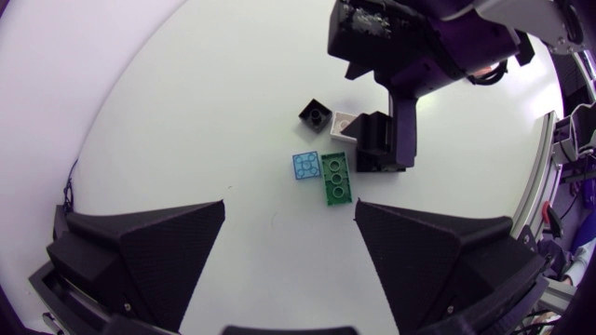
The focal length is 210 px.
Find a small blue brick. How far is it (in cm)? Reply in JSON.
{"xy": [307, 167], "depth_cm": 25.9}
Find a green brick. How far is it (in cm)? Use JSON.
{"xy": [336, 173], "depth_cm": 24.6}
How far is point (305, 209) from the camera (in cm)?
26.8
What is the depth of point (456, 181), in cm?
22.5
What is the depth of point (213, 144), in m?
0.314
